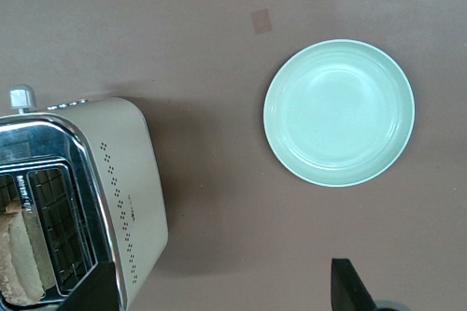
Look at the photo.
Question: Is the mint-green plate at (338, 108) wider than what fits between fingers that open to 40 centimeters? Answer in JSON.
Answer: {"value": false}

Question: in the image, relative to the toaster, is the mint-green plate at (338, 108) left or right? Answer in JSON.
Answer: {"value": "right"}

Question: To land on the mint-green plate at (338, 108), should the toaster move up or down on screen? Answer in JSON.
Answer: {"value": "up"}

